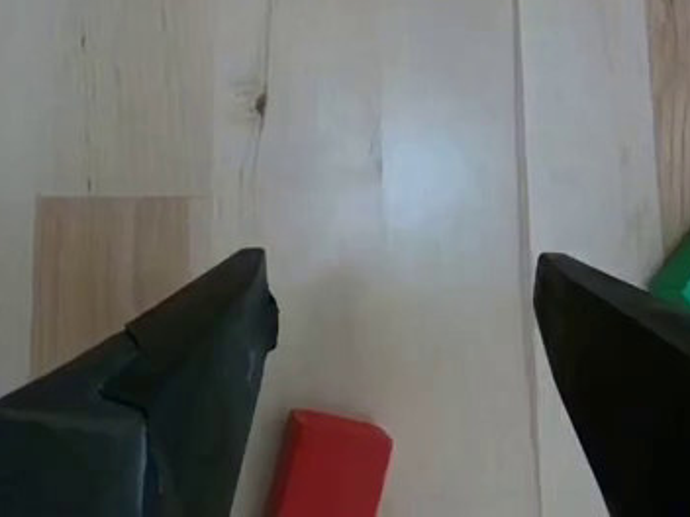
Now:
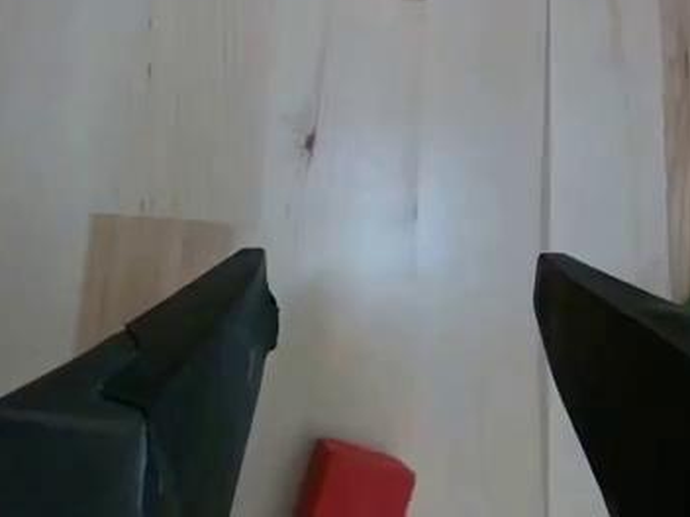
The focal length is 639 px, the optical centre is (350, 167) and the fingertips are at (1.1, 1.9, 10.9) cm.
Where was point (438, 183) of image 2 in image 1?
[403, 136]
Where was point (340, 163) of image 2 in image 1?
[295, 124]
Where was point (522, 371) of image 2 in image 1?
[505, 332]
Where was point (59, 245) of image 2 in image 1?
[7, 233]
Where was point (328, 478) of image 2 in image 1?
[301, 452]
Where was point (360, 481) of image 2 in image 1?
[336, 452]
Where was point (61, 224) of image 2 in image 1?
[8, 210]
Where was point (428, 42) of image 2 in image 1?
out of view
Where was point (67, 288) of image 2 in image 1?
[19, 278]
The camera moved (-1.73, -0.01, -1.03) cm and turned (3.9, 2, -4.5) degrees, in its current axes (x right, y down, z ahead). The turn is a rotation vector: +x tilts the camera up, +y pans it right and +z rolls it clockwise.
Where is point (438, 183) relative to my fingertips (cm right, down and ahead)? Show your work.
Same point in image 1: (403, 136)
Lens distortion: small
Without the rotation = (403, 136) rotated by (-3.9, -2, 4.5) degrees = (381, 183)
Shift in x = 381 - 438 = -57 px
Pixels from centre = 381 - 350 = 31 px
Depth = (focal length · move right - pixels from centre · move ahead) / shift = (639 · (-1.73) - 31 · (-1.03)) / (-57) = (-1105.47 - (-31.93)) / (-57) = -1073.54 / (-57) = 18.8 cm
Right of the camera = (x - centre x) · depth / focal length = (438 - 350) · 18.8 / 639 = 2.6 cm
Down from the camera = (y - centre y) · depth / focal length = (183 - 167) · 18.8 / 639 = 0.5 cm
From the fingertips = (right, down, depth) - fingertips = (2.6, 0.5, 18.8) - (1.1, 1.9, 10.9) = (1.5, -1.4, 7.9) cm
If I closed now, would that point be between the fingertips? no
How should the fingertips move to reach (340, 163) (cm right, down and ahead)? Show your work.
Same point in image 1: (295, 124)
Lens distortion: small
Without the rotation = (295, 124) rotated by (-3.9, -2, 4.5) degrees = (274, 162)
Shift in x = 274 - 340 = -66 px
Pixels from centre = 274 - 350 = -76 px
Depth = (focal length · move right - pixels from centre · move ahead) / shift = (639 · (-1.73) - (-76) · (-1.03)) / (-66) = (-1105.47 - 78.28) / (-66) = -1183.75 / (-66) = 17.9 cm
Right of the camera = (x - centre x) · depth / focal length = (340 - 350) · 17.9 / 639 = -0.3 cm
Down from the camera = (y - centre y) · depth / focal length = (163 - 167) · 17.9 / 639 = -0.1 cm
From the fingertips = (right, down, depth) - fingertips = (-0.3, -0.1, 17.9) - (1.1, 1.9, 10.9) = (-1.4, -2.0, 7.0) cm
If I closed now, would that point be between the fingertips? no
